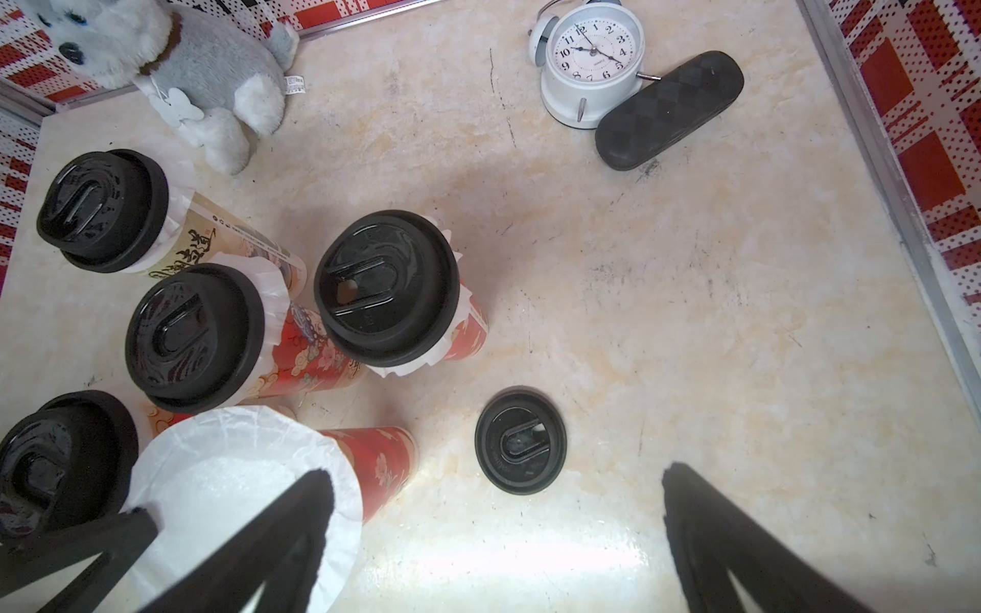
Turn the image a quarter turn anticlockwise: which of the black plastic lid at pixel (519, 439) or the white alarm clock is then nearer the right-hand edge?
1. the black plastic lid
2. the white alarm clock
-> 1
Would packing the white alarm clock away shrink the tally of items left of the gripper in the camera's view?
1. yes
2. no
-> 2
